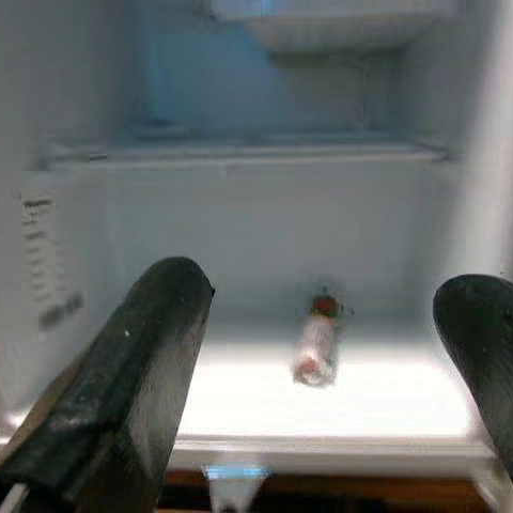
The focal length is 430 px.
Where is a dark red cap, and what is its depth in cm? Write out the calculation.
Location: (325, 306)
Endpoints: (313, 301), (337, 309)
Span in pixels = sqrt((337 - 313)**2 + (309 - 301)**2) = 25 px
Real span ~ 2.7 cm
Depth = focal length * real span / span in pixels = 430 * 2.7 / 25 = 46.4 cm
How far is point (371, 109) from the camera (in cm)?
53.7
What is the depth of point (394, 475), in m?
0.31
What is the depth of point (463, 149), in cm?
30.5
